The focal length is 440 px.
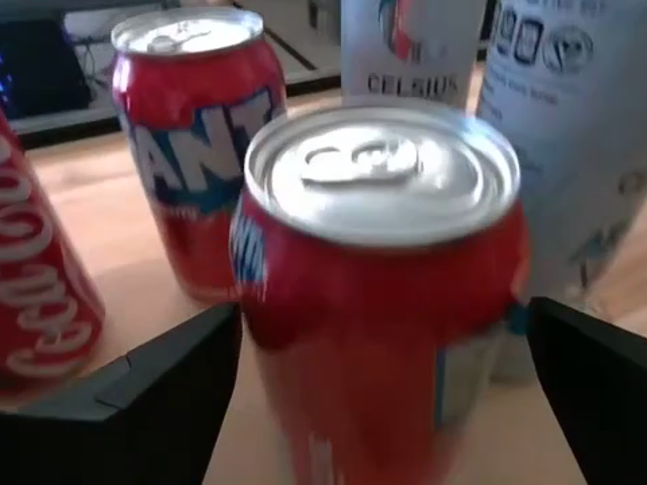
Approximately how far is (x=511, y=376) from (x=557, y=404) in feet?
0.315

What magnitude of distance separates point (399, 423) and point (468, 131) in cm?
6.9

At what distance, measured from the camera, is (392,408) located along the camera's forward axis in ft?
0.310

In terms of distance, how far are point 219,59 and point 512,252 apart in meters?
0.114

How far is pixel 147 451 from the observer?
66 millimetres

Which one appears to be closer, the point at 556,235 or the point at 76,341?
the point at 556,235

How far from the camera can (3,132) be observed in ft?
0.480

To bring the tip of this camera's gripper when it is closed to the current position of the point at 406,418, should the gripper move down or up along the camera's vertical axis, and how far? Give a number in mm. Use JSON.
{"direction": "down", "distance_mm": 20}

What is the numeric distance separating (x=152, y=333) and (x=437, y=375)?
16.0 centimetres

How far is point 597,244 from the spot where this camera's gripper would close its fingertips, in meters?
0.074

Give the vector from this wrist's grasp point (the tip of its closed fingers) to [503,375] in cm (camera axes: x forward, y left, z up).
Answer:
(7.1, -6.0, -3.6)

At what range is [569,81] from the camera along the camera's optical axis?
10.3cm

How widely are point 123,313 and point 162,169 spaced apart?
0.091m

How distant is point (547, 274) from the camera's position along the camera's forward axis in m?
0.138

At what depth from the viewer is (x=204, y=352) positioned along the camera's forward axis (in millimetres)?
84

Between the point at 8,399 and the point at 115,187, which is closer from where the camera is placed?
the point at 8,399

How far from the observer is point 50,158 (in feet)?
1.435

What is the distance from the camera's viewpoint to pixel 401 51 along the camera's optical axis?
0.525 ft

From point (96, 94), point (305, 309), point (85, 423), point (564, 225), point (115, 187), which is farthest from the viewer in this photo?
point (96, 94)

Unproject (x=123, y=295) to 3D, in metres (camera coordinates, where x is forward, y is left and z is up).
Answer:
(0.228, 0.102, -0.027)

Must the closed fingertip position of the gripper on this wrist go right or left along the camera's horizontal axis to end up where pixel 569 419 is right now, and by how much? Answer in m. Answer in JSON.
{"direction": "right", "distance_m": 0.035}

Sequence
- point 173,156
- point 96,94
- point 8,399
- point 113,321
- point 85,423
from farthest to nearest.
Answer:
point 96,94 → point 113,321 → point 8,399 → point 173,156 → point 85,423

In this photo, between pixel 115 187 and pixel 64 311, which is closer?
pixel 64 311

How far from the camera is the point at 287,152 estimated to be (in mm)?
96

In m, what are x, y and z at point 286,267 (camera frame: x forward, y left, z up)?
(0.083, 0.007, -0.005)

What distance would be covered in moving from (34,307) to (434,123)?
0.157 meters

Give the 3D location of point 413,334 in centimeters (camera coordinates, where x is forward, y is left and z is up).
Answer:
(8.1, -1.7, -1.7)
